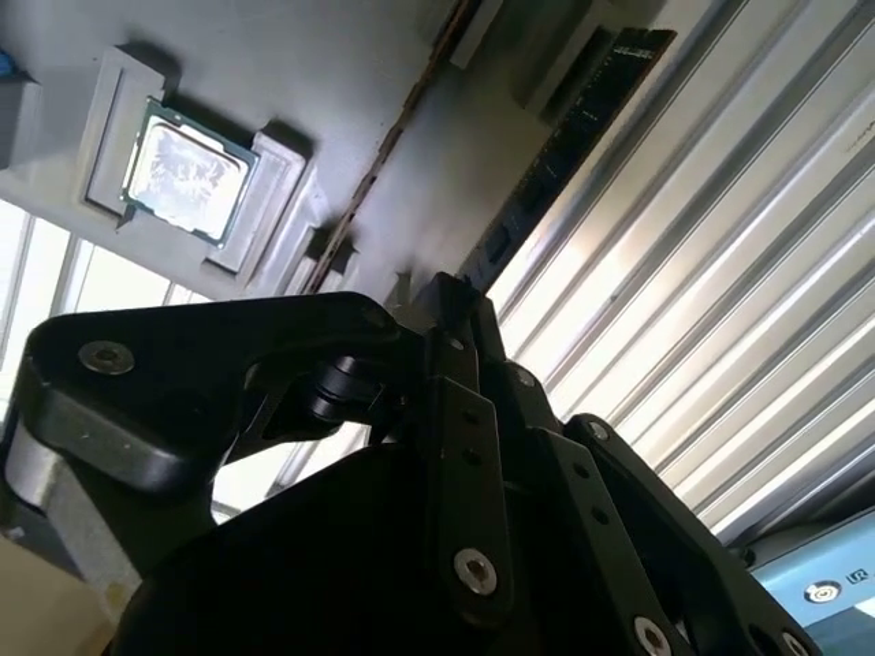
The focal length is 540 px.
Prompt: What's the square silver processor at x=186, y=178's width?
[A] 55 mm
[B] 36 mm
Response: B

